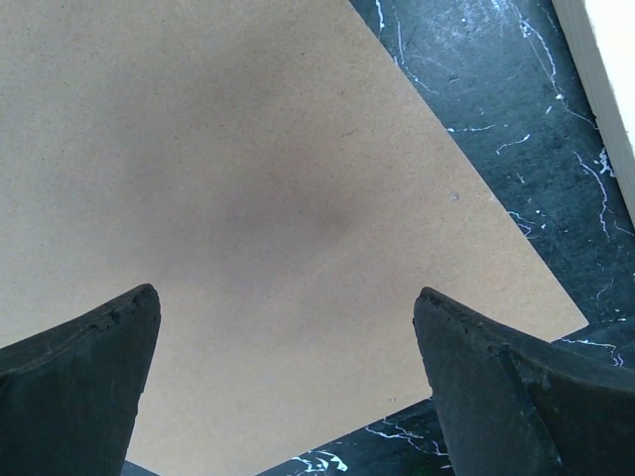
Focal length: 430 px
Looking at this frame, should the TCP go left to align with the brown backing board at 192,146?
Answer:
Yes
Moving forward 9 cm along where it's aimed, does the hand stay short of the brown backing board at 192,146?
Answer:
No
